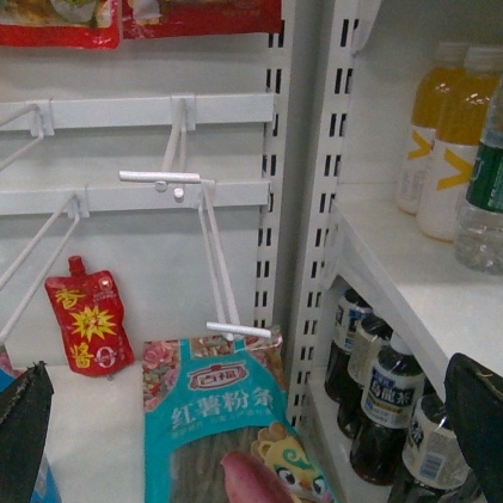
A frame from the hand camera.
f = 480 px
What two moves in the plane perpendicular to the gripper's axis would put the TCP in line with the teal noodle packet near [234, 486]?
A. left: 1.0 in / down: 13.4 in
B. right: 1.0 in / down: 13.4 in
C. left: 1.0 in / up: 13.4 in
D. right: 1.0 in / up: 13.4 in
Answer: B
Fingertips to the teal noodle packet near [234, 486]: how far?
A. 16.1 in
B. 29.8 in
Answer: A
